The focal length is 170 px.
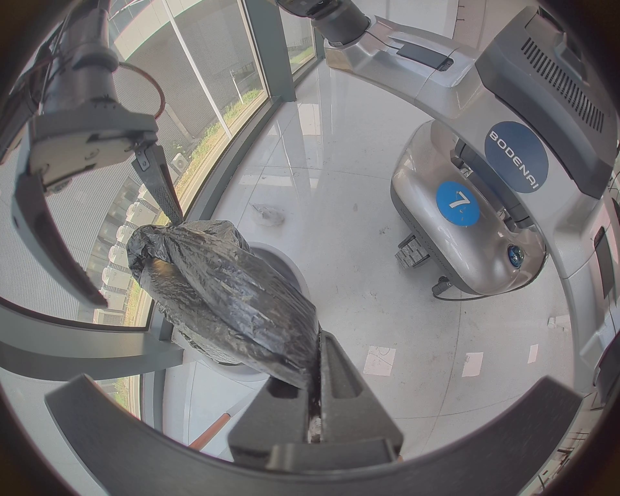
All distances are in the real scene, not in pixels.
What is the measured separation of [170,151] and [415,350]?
1018 millimetres

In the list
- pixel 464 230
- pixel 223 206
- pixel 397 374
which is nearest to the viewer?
pixel 464 230

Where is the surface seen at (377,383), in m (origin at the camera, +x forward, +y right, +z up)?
(0.364, 0.186, -0.373)

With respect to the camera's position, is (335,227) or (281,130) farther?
(281,130)

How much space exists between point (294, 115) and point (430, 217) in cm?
93.8

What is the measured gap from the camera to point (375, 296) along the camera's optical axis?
45.0 cm

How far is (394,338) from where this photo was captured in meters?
0.403

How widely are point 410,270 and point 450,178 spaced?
0.286 meters

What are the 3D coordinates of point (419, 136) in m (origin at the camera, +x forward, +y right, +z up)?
(0.354, 0.302, 0.307)

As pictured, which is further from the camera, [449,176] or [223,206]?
[223,206]

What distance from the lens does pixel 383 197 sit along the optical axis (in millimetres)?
556

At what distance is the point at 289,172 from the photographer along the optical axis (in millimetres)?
644

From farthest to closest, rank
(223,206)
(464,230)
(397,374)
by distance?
(223,206) → (397,374) → (464,230)

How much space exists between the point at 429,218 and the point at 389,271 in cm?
22.7

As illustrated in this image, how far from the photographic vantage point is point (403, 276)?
45.8 centimetres

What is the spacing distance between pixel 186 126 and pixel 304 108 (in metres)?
0.684

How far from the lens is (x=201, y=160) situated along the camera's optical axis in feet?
1.903

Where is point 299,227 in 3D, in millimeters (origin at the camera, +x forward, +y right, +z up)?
(551, -34, 70)

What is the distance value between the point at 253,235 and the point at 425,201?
50.4 cm

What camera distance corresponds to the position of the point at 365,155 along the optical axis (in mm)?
635

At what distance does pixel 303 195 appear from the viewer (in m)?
0.595

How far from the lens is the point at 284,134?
2.451 ft
